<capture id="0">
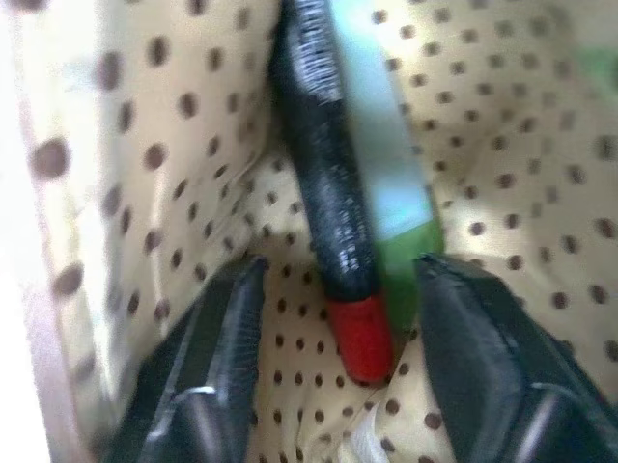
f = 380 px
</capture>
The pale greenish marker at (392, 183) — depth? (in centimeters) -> approx. 11.3cm
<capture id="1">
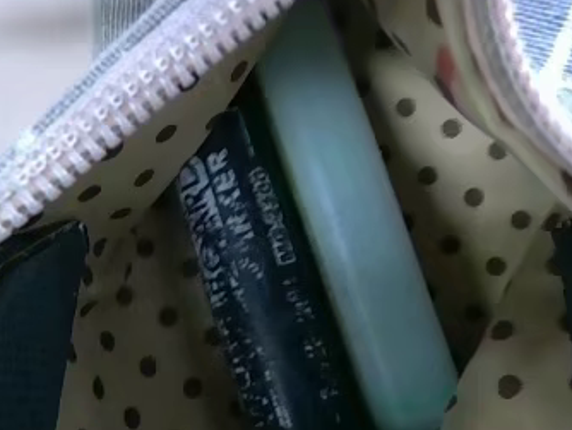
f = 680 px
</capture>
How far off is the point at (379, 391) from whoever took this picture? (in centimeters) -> approx. 11.4cm
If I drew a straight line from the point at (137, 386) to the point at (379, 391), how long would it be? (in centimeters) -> approx. 4.2cm
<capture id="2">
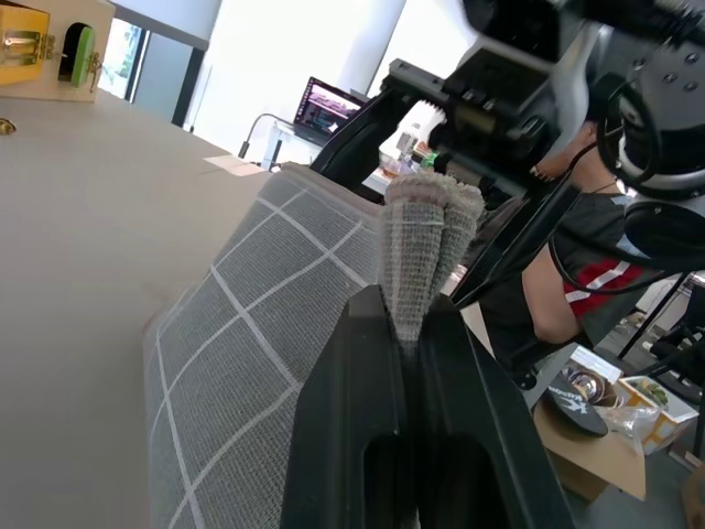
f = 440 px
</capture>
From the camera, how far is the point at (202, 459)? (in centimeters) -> approx. 13.7cm
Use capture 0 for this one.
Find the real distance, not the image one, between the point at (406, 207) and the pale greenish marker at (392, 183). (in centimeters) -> approx. 0.8cm
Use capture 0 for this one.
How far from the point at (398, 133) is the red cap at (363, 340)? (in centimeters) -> approx. 6.2cm
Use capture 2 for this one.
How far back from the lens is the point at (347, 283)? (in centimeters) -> approx. 14.6cm
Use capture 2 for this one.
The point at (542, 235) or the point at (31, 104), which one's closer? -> the point at (542, 235)
